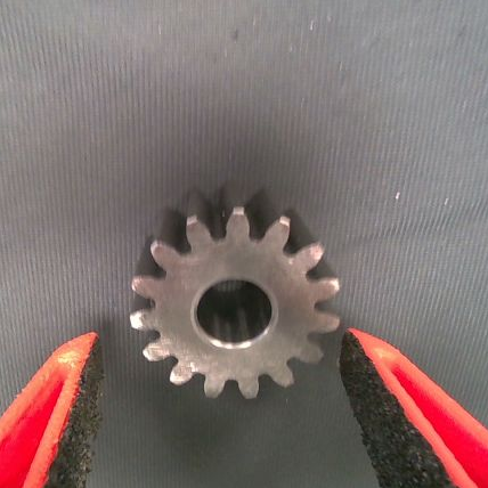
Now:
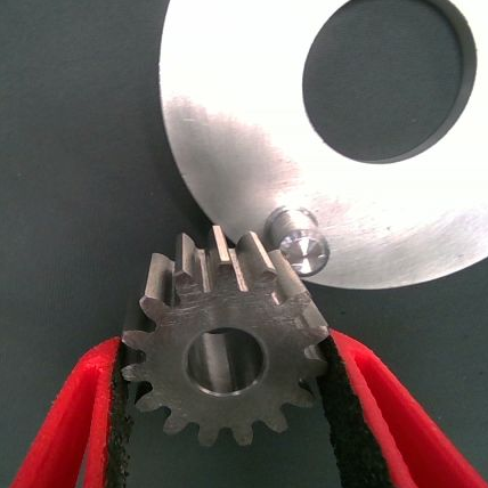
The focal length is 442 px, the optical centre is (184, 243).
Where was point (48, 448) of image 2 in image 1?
on the gripper
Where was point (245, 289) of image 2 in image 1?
moved
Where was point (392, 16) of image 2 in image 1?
out of view
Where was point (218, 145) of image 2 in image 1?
out of view
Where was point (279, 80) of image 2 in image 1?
out of view
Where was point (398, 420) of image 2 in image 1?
on the gripper
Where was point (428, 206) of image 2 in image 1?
out of view
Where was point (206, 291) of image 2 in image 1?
moved
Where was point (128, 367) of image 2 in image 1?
on the gripper
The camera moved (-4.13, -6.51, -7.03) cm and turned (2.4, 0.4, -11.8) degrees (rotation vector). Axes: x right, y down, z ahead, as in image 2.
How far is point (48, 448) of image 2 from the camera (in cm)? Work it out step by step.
In image 1: it moves with the camera, so can't triangulate
Estimated depth ≈ 6.6 cm
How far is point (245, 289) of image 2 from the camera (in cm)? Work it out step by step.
In image 1: it moved, so can't triangulate
Estimated depth ≈ 8.1 cm
